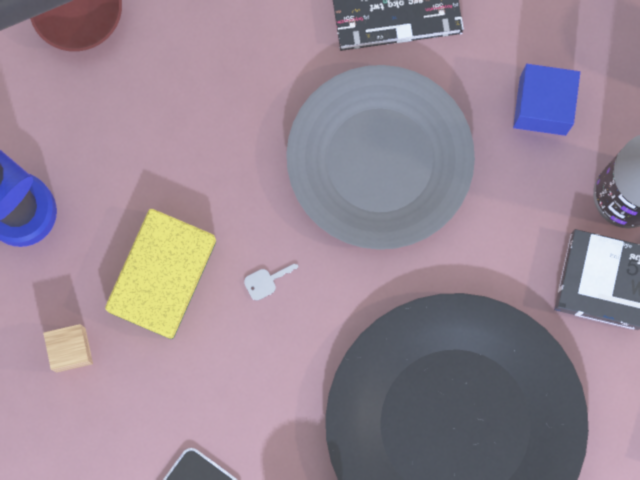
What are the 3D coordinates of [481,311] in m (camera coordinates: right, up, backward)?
(0.158, -0.070, -1.616)

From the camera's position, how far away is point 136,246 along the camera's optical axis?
161.3 centimetres

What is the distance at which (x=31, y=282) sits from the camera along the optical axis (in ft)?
5.367

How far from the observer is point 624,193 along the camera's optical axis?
152.7cm

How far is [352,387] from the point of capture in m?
1.606

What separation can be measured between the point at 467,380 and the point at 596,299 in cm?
14.8

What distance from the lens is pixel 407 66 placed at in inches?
65.82

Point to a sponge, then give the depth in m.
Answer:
(161, 273), 1.609 m

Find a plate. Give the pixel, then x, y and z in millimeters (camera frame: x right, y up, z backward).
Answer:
[380,157], at (60, 82, -1653)

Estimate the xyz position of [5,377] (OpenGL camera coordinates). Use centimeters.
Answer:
(-30.8, -13.5, -162.1)

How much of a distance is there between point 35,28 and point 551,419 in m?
0.639

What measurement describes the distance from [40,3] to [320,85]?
1.981 ft

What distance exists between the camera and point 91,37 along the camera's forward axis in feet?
5.471

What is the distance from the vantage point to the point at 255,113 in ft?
5.458

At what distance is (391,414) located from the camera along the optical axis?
1.613 metres

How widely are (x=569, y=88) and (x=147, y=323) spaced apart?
47.0cm
